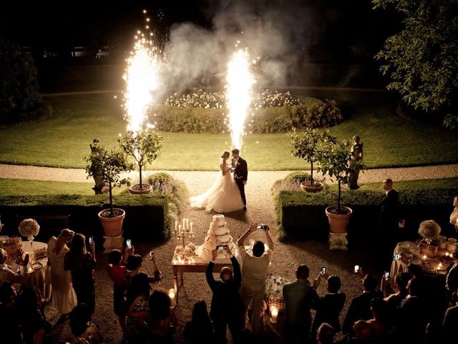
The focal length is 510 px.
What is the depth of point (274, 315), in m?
9.312
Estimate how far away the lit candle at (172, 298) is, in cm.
1001.6
